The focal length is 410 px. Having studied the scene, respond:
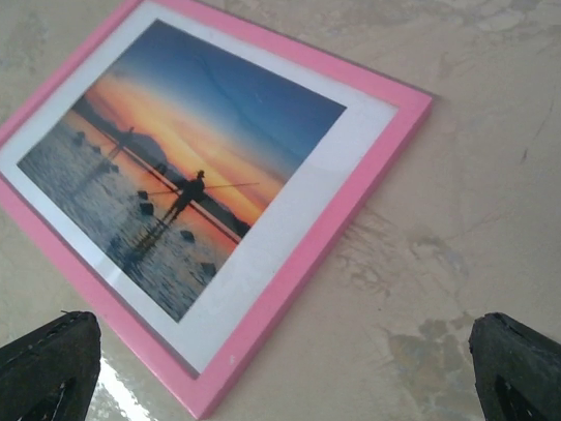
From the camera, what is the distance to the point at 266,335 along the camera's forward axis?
33.6 centimetres

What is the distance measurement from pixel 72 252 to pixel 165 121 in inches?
6.67

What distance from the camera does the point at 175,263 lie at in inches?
14.95

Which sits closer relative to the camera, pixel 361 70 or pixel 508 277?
pixel 508 277

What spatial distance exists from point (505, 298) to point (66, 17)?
26.61 inches

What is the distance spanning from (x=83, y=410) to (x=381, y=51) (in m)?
0.421

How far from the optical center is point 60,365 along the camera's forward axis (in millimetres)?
81

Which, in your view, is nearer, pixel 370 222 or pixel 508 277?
pixel 508 277

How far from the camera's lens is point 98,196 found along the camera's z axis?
17.14 inches

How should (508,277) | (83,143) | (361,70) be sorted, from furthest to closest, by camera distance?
(83,143)
(361,70)
(508,277)

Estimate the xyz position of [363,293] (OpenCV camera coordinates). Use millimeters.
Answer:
(68, 67, 331)

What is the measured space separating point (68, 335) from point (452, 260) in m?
0.301

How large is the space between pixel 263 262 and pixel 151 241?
0.117 m

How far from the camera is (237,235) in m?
0.373

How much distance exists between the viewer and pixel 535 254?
30.9 cm

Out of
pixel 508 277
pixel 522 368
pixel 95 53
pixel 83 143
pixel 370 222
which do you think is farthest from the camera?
pixel 95 53

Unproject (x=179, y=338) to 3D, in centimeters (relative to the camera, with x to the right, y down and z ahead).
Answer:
(-8.7, 11.0, 35.1)

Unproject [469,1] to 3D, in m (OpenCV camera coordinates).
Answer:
(0.201, -0.222, 0.418)

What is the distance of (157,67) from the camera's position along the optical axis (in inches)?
19.28

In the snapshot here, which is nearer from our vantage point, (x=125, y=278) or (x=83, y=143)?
(x=125, y=278)

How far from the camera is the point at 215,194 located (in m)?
0.396

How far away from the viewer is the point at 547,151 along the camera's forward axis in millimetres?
336

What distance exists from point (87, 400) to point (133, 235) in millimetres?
328
